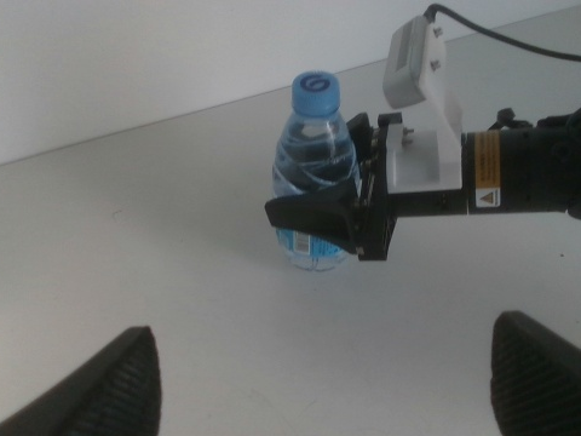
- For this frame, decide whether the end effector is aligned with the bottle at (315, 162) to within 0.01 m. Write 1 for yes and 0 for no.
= 0
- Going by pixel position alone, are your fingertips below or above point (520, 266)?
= below
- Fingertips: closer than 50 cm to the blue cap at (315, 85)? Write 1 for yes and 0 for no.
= 1
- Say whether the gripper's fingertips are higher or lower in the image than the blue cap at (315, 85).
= lower
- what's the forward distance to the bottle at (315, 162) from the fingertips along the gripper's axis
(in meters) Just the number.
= 0.26
